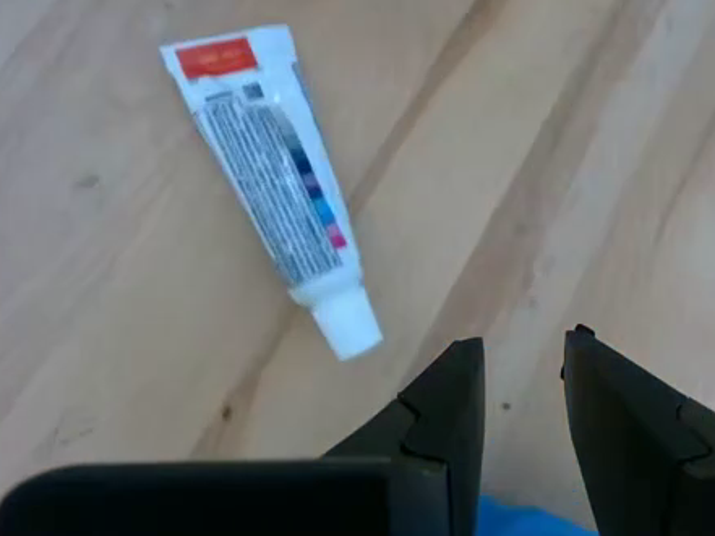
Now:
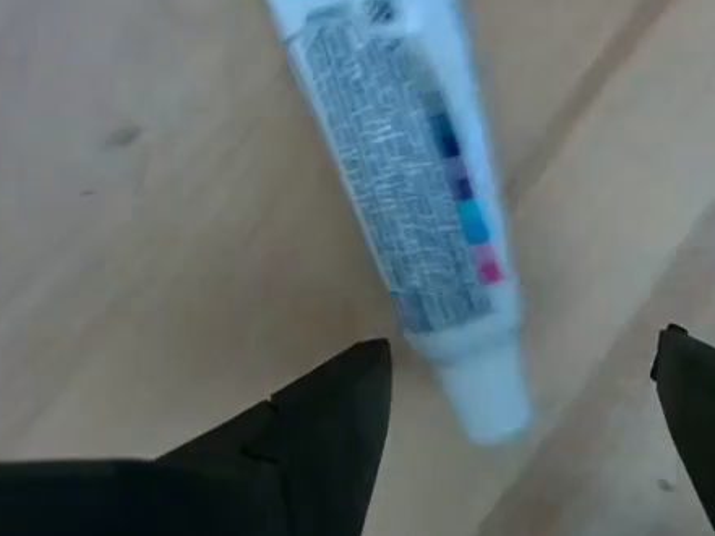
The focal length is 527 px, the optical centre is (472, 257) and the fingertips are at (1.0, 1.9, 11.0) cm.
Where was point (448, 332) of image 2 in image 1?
[314, 280]
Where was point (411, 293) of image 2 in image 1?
[287, 258]
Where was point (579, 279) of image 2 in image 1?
[415, 254]
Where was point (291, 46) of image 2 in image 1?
[197, 117]
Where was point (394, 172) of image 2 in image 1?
[270, 185]
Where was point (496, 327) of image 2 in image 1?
[347, 276]
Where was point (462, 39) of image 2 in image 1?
[309, 104]
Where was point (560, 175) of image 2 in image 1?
[390, 190]
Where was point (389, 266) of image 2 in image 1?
[272, 242]
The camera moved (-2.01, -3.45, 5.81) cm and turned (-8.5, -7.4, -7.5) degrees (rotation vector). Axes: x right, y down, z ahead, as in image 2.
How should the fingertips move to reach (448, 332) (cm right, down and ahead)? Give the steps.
In image 1: (314, 280)
Lens distortion: small
Corrected for the turn = (314, 280) rotated by (8.5, 7.4, 7.5) degrees = (388, 186)
Shift in y = 186 - 332 = -146 px
Pixels from centre = 186 - 257 = -71 px
Depth = (focal length * move down - pixels from centre * move ahead) / shift = (527 * (-3.45) - (-71) * 5.81) / (-146) = (-1818.15 - (-412.51)) / (-146) = -1405.64 / (-146) = 9.6 cm
Right of the camera = (x - centre x) * depth / focal length = (448 - 472) * 9.6 / 527 = -0.4 cm
Down from the camera = (y - centre y) * depth / focal length = (332 - 257) * 9.6 / 527 = 1.4 cm
From the fingertips = (right, down, depth) - fingertips = (-0.4, 1.4, 9.6) - (1.0, 1.9, 11.0) = (-1.4, -0.5, -1.4) cm
Between the fingers? yes
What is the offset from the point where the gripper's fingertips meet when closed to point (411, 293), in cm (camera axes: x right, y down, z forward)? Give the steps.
In image 1: (287, 258)
Lens distortion: small
Corrected for the turn = (287, 258) rotated by (8.5, 7.4, 7.5) degrees = (365, 161)
Shift in y = 161 - 293 = -132 px
Pixels from centre = 161 - 257 = -96 px
Depth = (focal length * move down - pixels from centre * move ahead) / shift = (527 * (-3.45) - (-96) * 5.81) / (-132) = (-1818.15 - (-557.76)) / (-132) = -1260.39 / (-132) = 9.5 cm
Right of the camera = (x - centre x) * depth / focal length = (411 - 472) * 9.5 / 527 = -1.1 cm
Down from the camera = (y - centre y) * depth / focal length = (293 - 257) * 9.5 / 527 = 0.6 cm
From the fingertips = (right, down, depth) - fingertips = (-1.1, 0.6, 9.5) - (1.0, 1.9, 11.0) = (-2.1, -1.3, -1.5) cm
Between the fingers? maybe
